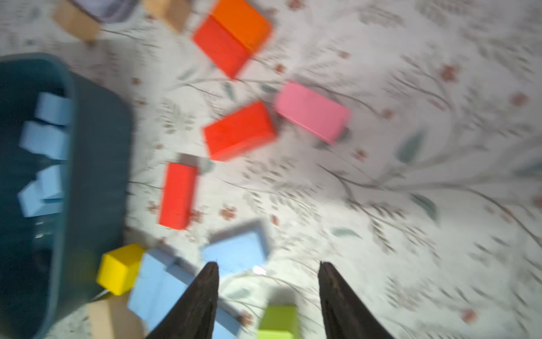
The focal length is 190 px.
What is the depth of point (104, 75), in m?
0.241
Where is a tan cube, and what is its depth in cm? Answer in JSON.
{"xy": [70, 18], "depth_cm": 21.9}
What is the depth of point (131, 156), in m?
0.225
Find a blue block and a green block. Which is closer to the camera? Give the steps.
Blue block: pixel (53, 108), depth ≈ 21.1 cm
Green block: pixel (279, 321), depth ≈ 15.5 cm
Compare the depths: 15.5 < 21.1
Closer to the camera: green block
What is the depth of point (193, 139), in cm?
20.5
